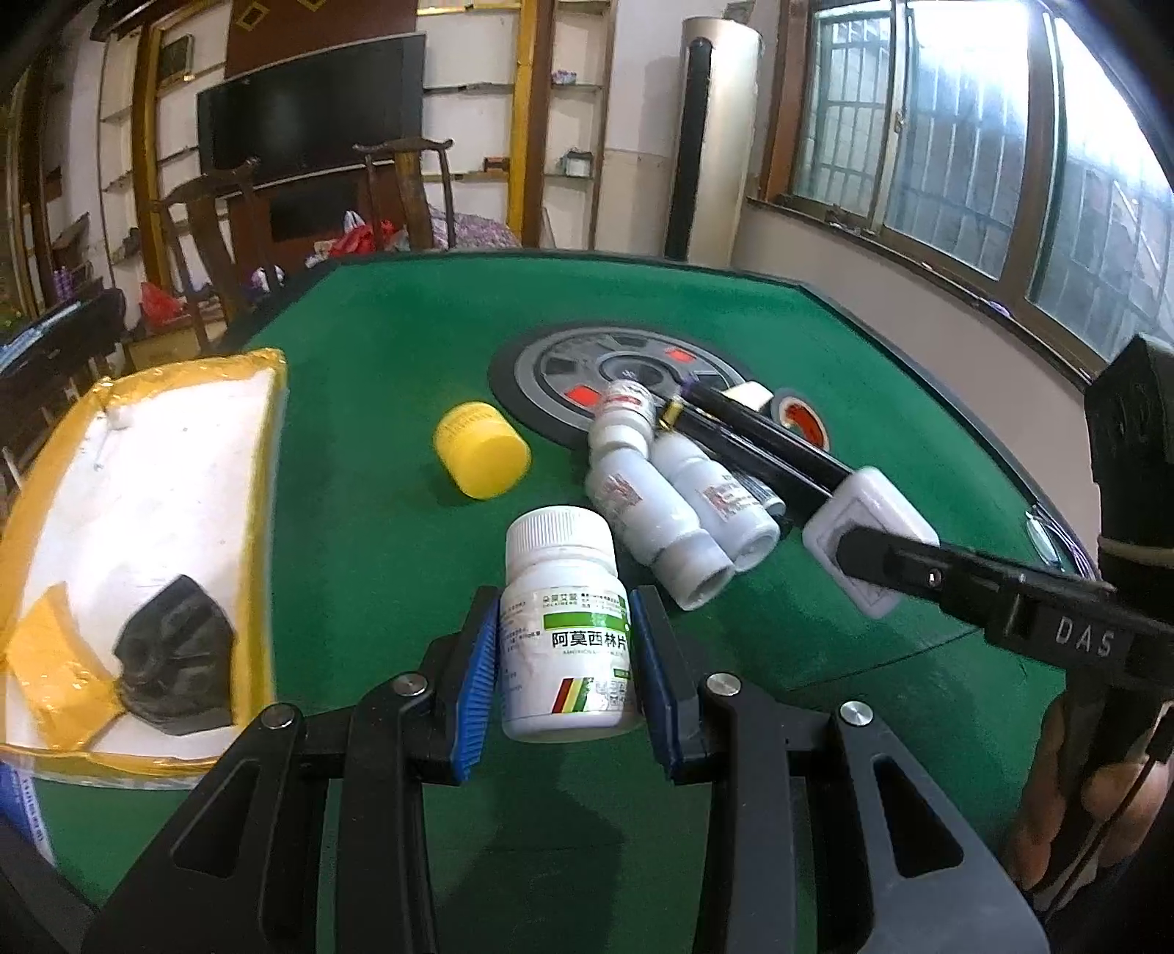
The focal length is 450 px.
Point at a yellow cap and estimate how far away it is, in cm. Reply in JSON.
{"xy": [480, 460], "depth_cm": 21.7}
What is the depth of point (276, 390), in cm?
24.4
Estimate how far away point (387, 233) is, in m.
1.74
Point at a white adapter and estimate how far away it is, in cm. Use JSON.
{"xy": [876, 499], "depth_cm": 13.3}
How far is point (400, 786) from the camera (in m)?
0.05
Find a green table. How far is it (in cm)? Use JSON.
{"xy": [383, 411], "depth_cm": 29.1}
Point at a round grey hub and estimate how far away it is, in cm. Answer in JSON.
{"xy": [587, 373], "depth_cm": 34.2}
